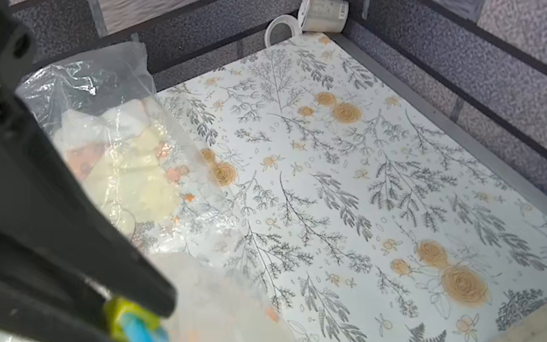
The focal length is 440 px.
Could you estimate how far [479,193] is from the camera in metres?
0.592

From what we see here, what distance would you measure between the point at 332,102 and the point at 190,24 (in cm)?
26.0

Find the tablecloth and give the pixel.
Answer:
(412,174)

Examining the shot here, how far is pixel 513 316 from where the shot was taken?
0.498 m

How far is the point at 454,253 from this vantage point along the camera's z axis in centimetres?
53.9

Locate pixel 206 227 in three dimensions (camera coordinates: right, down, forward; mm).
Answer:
(-87, 66, 544)

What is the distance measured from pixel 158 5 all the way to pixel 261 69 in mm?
197

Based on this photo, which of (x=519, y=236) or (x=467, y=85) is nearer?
(x=519, y=236)

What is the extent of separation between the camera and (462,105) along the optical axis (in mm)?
678

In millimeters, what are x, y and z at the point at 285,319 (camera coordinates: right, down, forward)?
(7, 144, 478)

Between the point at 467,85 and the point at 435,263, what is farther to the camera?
the point at 467,85

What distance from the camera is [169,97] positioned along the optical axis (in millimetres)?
700

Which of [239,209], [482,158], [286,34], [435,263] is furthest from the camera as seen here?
[286,34]

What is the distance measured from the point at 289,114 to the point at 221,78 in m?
0.137

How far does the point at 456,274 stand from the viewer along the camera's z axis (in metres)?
0.522

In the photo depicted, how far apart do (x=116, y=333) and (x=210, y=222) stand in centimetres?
46.3

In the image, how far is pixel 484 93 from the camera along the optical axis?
2.110 ft

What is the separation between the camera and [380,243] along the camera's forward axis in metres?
0.543
